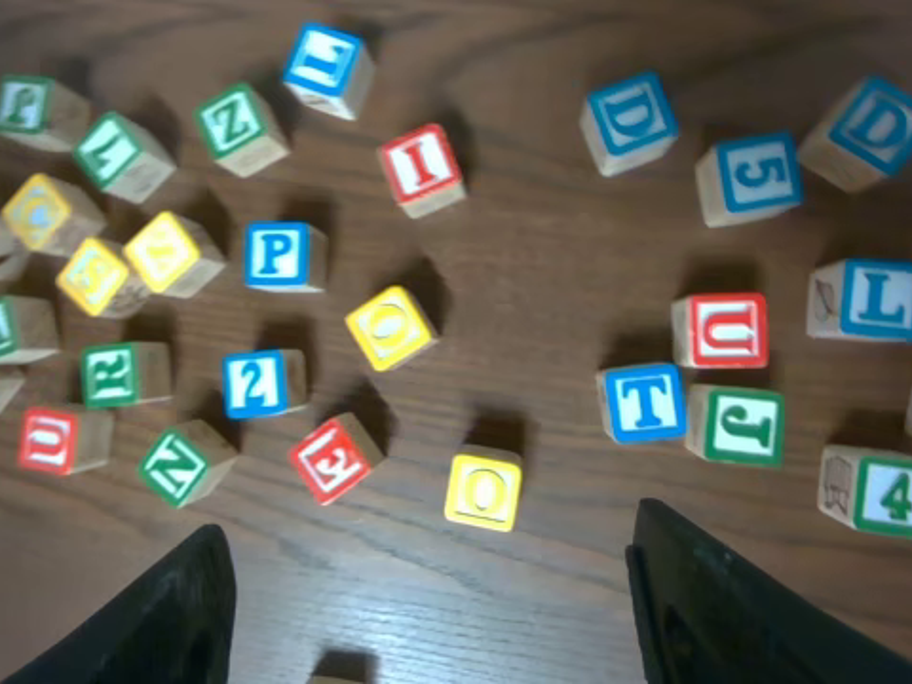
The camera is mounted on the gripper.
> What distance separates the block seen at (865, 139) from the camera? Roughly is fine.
25 cm
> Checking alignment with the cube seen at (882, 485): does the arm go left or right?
right
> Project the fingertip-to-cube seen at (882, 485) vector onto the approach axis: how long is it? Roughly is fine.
13 cm
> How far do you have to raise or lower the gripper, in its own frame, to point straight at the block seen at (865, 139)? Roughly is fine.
up: 4 cm
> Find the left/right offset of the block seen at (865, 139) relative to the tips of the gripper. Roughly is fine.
right: 18 cm
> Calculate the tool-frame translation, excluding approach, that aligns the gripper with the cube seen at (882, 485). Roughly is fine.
right: 19 cm, down: 8 cm
